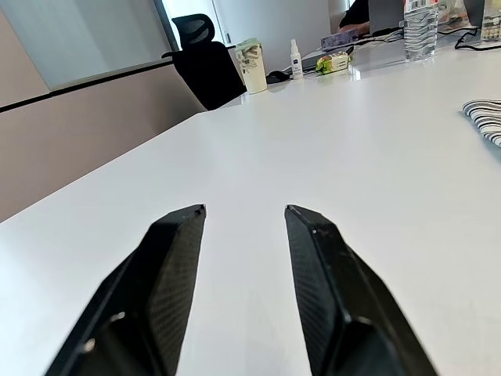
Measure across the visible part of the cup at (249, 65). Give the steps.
Physical span ≈ 7.5 cm
Edge pixels: (240, 67), (263, 64)
Span in the image = √((263 − 240)² + (67 − 64)²) = 23 px
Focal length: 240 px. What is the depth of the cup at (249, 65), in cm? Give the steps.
Depth = focal length × physical span / span in the image = 240 × 7.5 / 23 = 78.3 cm
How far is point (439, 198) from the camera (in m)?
0.18
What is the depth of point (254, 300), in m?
0.15
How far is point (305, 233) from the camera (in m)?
0.07
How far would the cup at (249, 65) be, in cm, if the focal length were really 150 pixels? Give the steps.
Depth = focal length × physical span / span in the image = 150 × 7.5 / 23 = 48.9 cm
